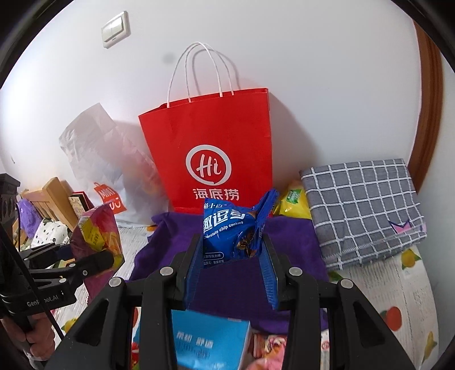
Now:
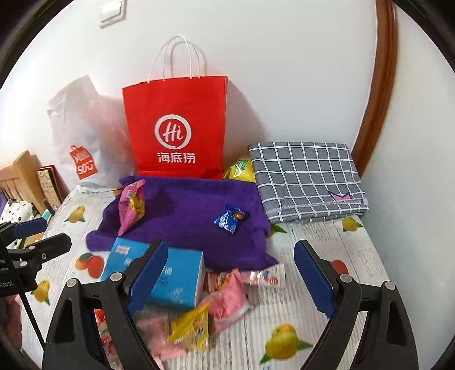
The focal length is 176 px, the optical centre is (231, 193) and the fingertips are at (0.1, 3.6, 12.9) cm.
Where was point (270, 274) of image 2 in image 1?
[323, 339]
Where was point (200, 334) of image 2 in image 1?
out of view
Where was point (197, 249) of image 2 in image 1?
[243, 318]
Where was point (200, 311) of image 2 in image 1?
out of view
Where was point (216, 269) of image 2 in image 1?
[263, 332]
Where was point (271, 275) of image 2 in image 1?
[324, 339]
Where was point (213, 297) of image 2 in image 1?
[258, 365]
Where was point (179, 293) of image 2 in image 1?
[221, 367]
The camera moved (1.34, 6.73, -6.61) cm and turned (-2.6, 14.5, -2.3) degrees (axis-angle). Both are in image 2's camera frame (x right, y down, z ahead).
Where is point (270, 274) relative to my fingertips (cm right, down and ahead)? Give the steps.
In image 1: (323, 339)
Lens distortion: too large to triangulate
Estimated depth ~ 25.2 cm
Right of the camera ~ 6.2 cm
Down from the camera ~ 12.7 cm
Offset = (right, down, depth) - fingertips = (6.2, 12.7, 25.2) - (0.1, 3.6, 12.9) = (6.1, 9.1, 12.3) cm
Between the fingers? no
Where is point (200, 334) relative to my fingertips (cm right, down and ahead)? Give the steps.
In image 1: out of view, so can't triangulate
Estimated depth ~ 16.0 cm
Right of the camera ~ -3.8 cm
Down from the camera ~ 17.0 cm
Offset = (right, down, depth) - fingertips = (-3.8, 17.0, 16.0) - (0.1, 3.6, 12.9) = (-3.9, 13.4, 3.1) cm
Between the fingers? no
